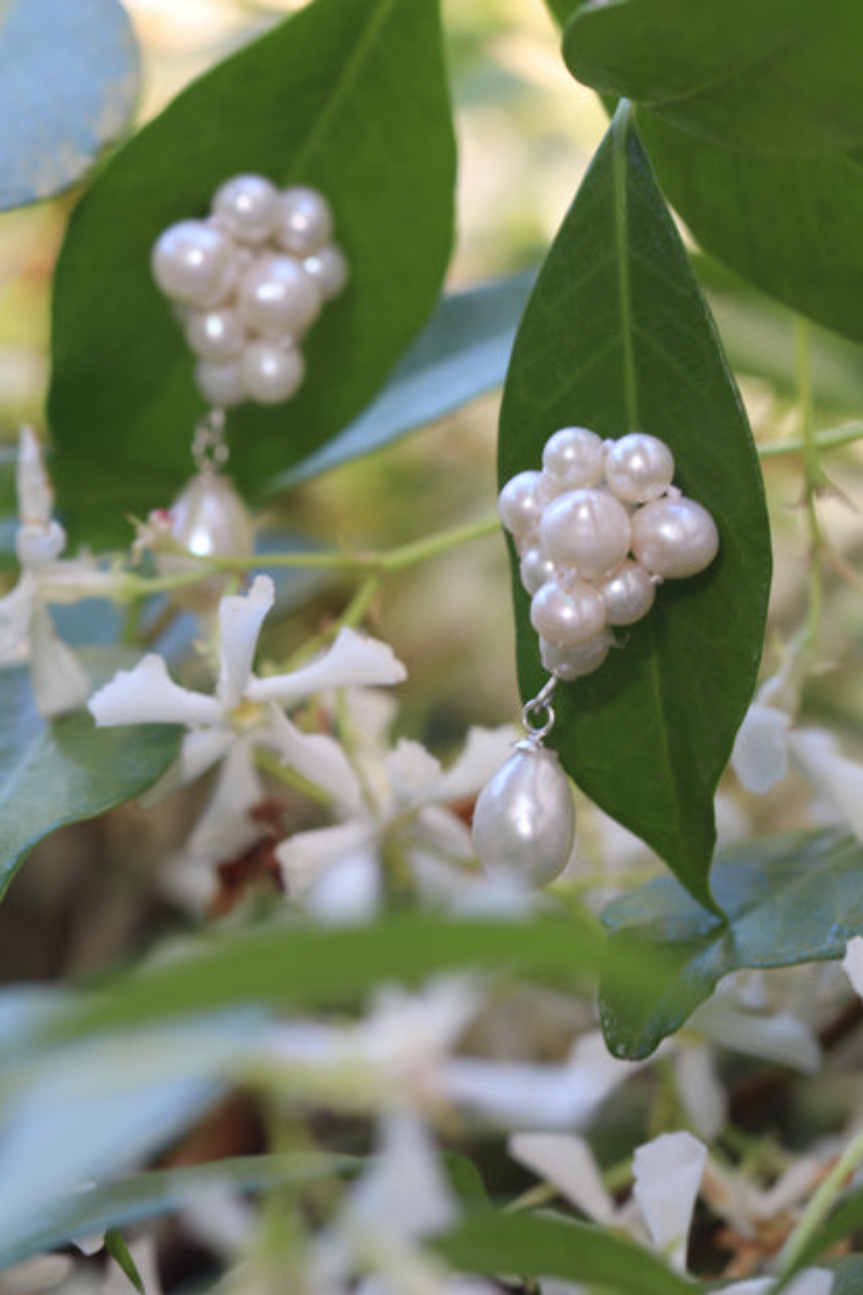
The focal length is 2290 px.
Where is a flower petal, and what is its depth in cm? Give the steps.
Pixel: (335, 671)
Edge pixels: (245, 694), (393, 654)
Size in pixels = √((393 - 245)² + (694 - 654)²) = 153 px
True size ≈ 1.2 cm
Distance from the camera = focal length × true size / size in pixels = 2290 × 1.2 / 153 = 18.0 cm
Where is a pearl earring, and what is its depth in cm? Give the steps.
Pixel: (577, 611)
Edge pixels: (507, 880), (631, 432)
Size in pixels = √((631 - 507)² + (880 - 432)²) = 465 px
True size ≈ 3.5 cm
Distance from the camera = focal length × true size / size in pixels = 2290 × 3.5 / 465 = 17.2 cm
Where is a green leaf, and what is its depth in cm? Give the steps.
Pixel: (687, 399)
Edge pixels: (619, 113), (700, 897)
Size in pixels = √((700 - 619)² + (897 - 113)²) = 788 px
True size ≈ 6.1 cm
Distance from the camera = focal length × true size / size in pixels = 2290 × 6.1 / 788 = 17.7 cm
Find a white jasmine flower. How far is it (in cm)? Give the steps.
Pixel: (243, 712)
Edge pixels: (102, 725), (384, 646)
Size in pixels = √((384 - 102)² + (725 - 646)²) = 293 px
True size ≈ 2.4 cm
Distance from the camera = focal length × true size / size in pixels = 2290 × 2.4 / 293 = 18.8 cm
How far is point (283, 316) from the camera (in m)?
0.213
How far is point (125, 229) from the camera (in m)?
0.217
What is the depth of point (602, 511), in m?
0.170
